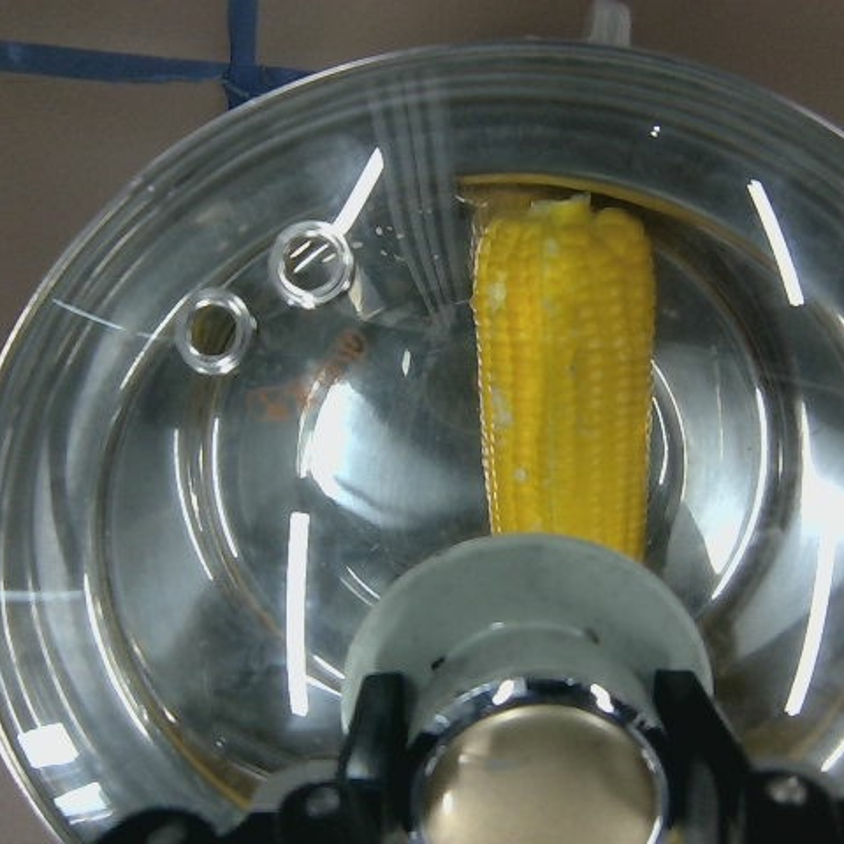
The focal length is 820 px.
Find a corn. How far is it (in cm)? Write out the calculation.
Position in the image: (561, 389)
Edges: (479, 376), (652, 370)
Size in the image = sqrt((652 - 479)^2 + (376 - 370)^2) = 173 px
Physical size ≈ 4.8 cm
Depth = focal length * physical size / size in the image = 820 * 4.8 / 173 = 22.8 cm
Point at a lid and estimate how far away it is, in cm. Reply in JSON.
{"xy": [132, 582], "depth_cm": 21.3}
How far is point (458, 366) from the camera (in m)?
0.27
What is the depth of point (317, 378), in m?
0.26
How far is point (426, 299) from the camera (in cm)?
25.2
